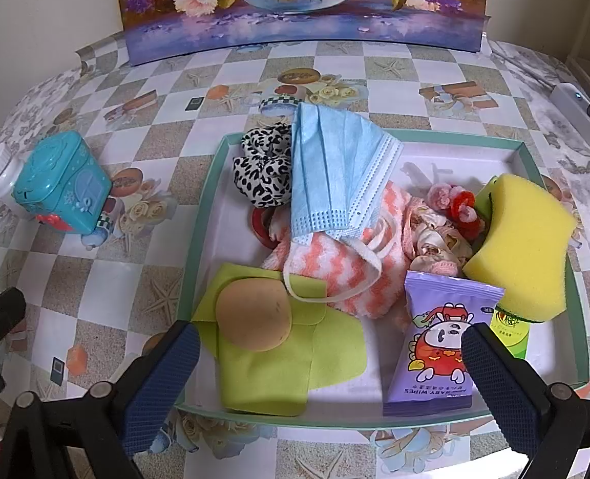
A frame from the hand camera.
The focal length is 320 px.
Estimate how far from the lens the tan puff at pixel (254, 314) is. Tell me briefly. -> The tan puff at pixel (254, 314) sits about 195 mm away.
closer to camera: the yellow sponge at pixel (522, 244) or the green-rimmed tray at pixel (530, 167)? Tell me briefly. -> Closer: the yellow sponge
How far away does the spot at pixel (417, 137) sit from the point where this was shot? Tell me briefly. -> I'd say 259 mm.
